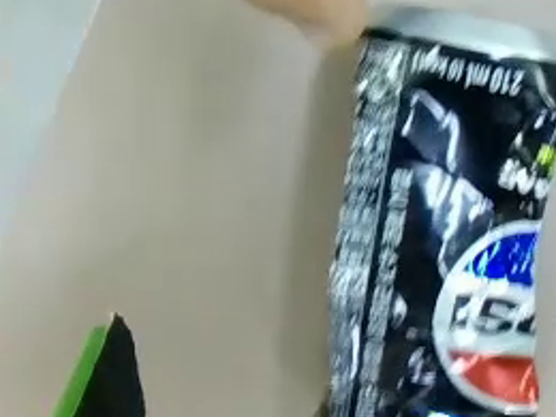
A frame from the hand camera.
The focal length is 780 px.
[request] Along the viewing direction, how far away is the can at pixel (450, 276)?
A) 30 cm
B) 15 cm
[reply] B) 15 cm
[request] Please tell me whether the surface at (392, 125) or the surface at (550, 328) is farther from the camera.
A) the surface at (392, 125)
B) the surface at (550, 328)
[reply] B) the surface at (550, 328)
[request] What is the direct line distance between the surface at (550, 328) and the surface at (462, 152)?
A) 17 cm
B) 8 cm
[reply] B) 8 cm
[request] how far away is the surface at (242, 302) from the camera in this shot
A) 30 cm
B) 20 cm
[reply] B) 20 cm
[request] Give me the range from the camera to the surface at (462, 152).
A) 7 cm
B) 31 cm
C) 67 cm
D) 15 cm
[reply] D) 15 cm
